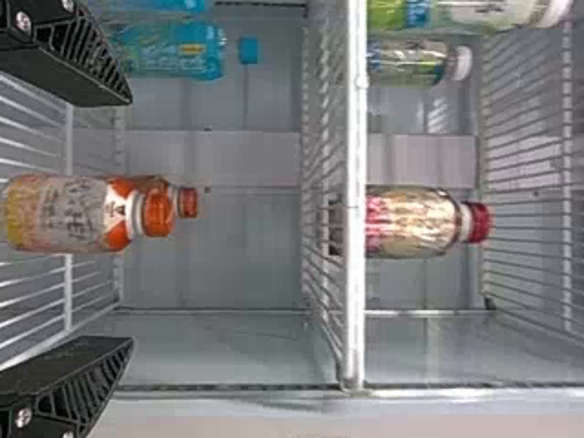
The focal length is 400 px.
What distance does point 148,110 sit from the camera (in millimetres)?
617

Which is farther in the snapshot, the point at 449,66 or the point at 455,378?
the point at 449,66

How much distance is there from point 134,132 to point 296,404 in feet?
1.554

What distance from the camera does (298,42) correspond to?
0.631 meters

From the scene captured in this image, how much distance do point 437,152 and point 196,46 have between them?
1.301 feet

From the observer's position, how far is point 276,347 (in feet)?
1.436

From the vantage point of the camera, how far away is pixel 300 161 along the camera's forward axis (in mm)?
620

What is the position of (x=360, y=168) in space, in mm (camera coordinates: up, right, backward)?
(36, 48, -285)

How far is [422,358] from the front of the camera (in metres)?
0.410

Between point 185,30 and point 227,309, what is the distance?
0.388m

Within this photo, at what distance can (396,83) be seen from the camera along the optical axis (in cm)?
48.9

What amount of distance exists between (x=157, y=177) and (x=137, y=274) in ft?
0.712

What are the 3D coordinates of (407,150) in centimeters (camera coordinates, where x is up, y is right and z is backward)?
(10.8, 18.1, -63.0)

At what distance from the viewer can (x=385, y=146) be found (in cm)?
62.7

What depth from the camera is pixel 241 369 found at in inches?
14.52

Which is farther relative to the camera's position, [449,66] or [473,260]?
[473,260]

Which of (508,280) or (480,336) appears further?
(508,280)

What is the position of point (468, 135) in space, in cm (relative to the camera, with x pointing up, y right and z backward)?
(13.2, 27.8, -63.6)

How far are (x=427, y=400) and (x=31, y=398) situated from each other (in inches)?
11.45

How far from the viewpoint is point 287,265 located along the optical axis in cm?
62.8

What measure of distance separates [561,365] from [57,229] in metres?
0.480

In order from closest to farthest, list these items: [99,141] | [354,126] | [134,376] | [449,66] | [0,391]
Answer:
1. [0,391]
2. [354,126]
3. [134,376]
4. [449,66]
5. [99,141]

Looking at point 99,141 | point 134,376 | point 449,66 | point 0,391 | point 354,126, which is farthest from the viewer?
point 99,141
